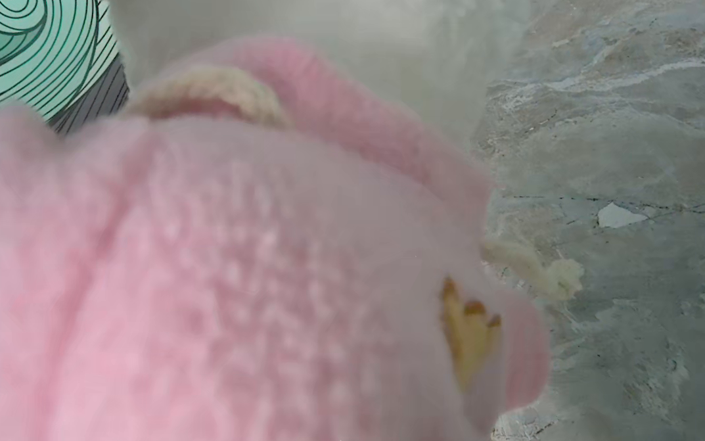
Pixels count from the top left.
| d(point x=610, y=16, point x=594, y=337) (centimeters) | 22.6 |
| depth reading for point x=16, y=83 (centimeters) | 54.9 |
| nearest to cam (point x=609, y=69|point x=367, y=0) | point x=367, y=0 |
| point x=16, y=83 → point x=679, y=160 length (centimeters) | 71.0 |
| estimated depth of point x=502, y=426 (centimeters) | 23.3 |
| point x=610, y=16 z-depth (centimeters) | 34.3 |
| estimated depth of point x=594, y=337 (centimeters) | 23.9 |
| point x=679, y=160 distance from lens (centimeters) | 27.0 |
